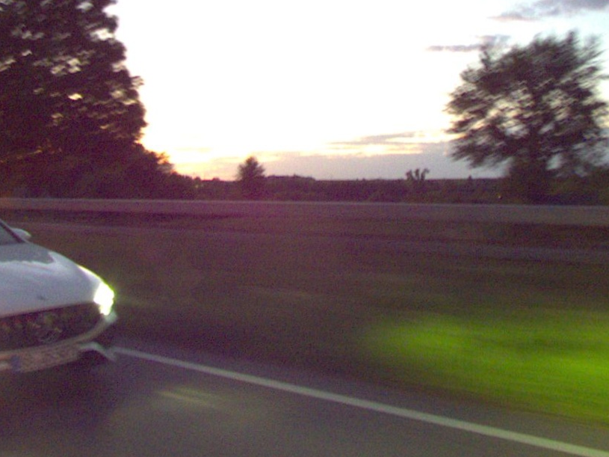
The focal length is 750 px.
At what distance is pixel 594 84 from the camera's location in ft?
186

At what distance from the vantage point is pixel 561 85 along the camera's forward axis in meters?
57.9

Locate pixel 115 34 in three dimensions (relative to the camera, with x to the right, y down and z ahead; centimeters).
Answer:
(-896, -891, 3417)

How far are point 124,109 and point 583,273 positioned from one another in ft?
96.8

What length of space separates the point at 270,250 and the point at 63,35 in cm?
2565

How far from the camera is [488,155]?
6041 cm

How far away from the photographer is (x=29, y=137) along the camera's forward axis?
29.9m

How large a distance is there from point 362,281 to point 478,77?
57.2 meters

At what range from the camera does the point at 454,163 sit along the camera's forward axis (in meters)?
65.0

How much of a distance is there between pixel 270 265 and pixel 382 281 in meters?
1.49

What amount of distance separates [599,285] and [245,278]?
334 centimetres

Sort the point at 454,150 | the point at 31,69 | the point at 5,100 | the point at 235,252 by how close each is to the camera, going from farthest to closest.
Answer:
the point at 454,150 > the point at 31,69 > the point at 5,100 > the point at 235,252

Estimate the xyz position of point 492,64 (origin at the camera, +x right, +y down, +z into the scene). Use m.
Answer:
(14.76, -12.64, 59.75)

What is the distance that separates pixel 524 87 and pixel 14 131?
1580 inches

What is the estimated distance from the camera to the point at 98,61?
3450cm

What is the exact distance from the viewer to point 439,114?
210 ft

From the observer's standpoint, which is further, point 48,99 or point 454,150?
point 454,150

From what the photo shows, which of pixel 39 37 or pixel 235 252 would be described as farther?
pixel 39 37

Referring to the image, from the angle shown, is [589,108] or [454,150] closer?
[589,108]

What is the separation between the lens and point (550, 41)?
58984 mm

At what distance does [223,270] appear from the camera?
26.2ft

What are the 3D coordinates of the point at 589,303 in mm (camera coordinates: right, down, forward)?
(2286, 577, 6337)

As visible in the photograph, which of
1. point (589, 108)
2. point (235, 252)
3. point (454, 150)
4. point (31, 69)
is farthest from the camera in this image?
point (454, 150)
